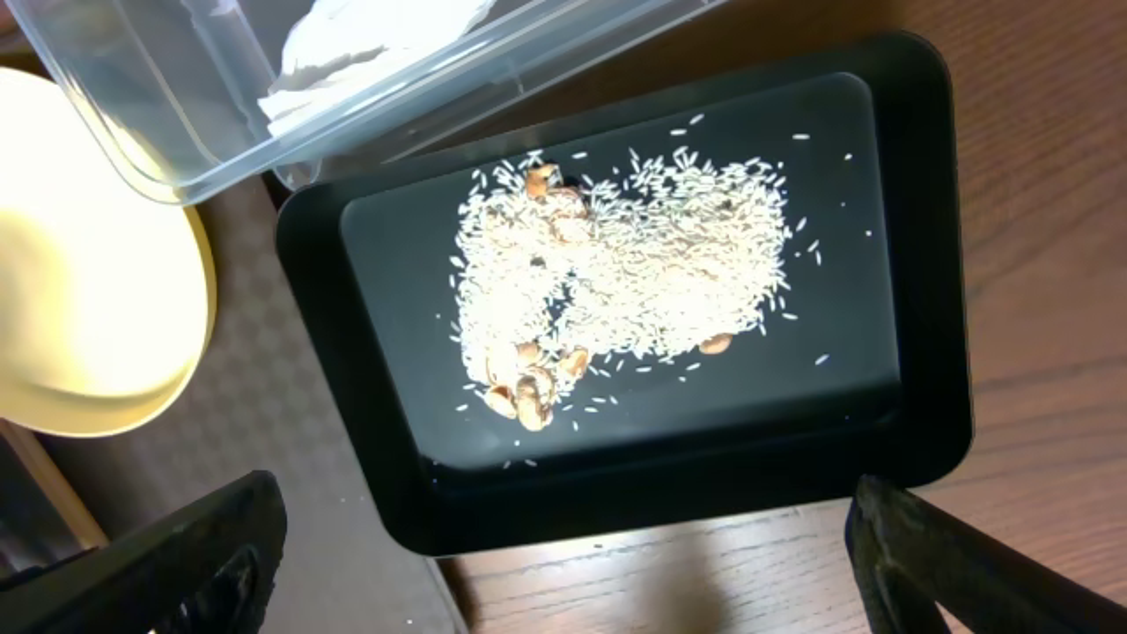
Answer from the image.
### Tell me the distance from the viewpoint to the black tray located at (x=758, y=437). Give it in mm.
Estimated at 291 mm.

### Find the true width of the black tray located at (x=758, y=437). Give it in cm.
Looks like 19.0 cm.

